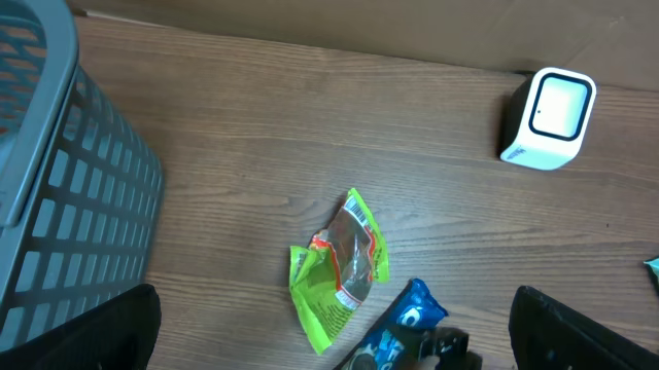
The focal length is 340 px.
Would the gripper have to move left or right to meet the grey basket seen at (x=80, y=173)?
left

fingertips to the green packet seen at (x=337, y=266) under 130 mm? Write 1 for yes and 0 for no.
0

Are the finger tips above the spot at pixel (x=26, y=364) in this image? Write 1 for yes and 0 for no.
1

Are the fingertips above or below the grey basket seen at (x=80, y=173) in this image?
below

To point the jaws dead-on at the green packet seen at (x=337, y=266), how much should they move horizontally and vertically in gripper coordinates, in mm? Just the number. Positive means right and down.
[7, 194]

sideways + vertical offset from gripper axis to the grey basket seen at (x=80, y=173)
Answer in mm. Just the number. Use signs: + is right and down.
[-207, 39]

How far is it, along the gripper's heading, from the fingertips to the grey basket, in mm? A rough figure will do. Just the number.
179

